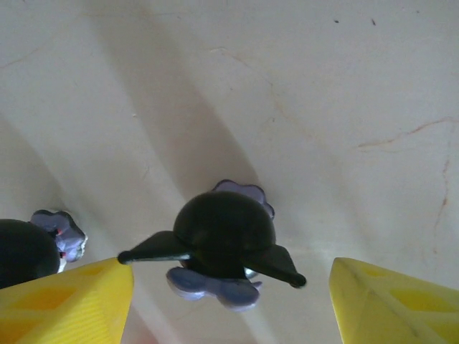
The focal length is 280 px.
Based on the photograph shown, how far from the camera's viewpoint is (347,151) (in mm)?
119

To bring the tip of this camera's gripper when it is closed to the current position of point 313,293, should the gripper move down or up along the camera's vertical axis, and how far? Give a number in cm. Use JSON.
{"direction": "down", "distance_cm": 2.5}

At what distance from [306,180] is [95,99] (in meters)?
0.102

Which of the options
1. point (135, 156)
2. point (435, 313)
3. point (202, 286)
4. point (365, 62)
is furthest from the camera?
point (135, 156)

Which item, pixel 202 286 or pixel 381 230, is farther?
pixel 381 230

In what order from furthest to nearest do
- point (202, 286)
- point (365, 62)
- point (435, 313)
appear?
point (365, 62) → point (202, 286) → point (435, 313)

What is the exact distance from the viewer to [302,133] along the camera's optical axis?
0.120m

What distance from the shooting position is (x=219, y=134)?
0.409ft

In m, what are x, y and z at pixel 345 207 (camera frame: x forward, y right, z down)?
(0.125, 0.053, 0.016)

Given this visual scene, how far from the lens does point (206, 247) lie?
0.286 feet

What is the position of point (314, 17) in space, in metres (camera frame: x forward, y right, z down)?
(0.109, 0.034, -0.060)

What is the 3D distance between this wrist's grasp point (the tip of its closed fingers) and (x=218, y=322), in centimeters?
7.2

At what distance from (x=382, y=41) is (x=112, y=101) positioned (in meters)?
0.116

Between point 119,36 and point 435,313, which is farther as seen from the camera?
point 119,36

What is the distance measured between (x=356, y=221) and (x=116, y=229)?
0.381 feet

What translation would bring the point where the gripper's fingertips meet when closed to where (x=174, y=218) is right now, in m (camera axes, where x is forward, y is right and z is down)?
(0.043, -0.027, -0.011)

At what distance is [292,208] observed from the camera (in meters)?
0.128

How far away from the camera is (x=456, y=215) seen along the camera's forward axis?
0.393 feet

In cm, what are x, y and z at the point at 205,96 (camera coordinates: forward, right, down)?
(12.2, -1.0, -3.2)

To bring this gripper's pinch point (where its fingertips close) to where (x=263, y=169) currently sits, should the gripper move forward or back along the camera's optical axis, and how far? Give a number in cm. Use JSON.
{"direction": "forward", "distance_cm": 3.2}

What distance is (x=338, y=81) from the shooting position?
0.114 meters

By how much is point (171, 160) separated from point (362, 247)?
3.78 inches

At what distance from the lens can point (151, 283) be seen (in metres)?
0.148

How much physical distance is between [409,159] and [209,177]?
86 millimetres

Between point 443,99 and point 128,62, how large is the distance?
5.13 inches

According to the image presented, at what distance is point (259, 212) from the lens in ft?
0.319

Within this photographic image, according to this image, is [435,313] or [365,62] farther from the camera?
[365,62]
